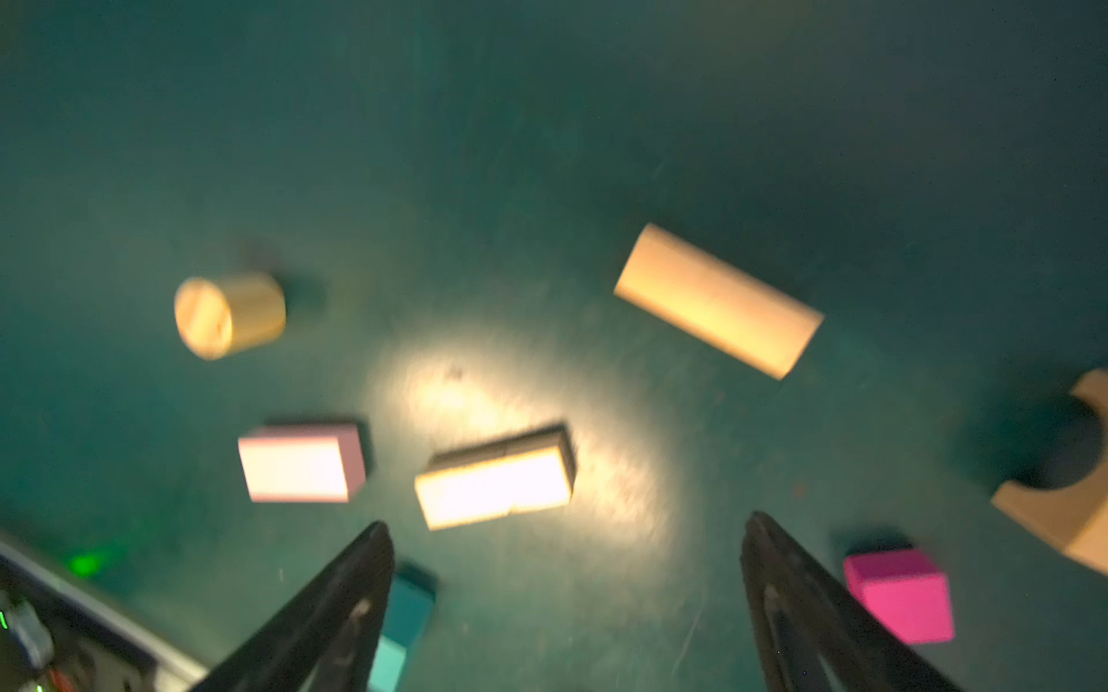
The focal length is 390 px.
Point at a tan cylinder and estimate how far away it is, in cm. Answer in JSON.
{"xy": [228, 311], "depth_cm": 17.3}
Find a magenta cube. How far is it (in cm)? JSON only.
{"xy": [894, 582], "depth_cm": 16.0}
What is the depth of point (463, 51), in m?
0.165
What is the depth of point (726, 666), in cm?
19.6
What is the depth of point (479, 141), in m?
0.171
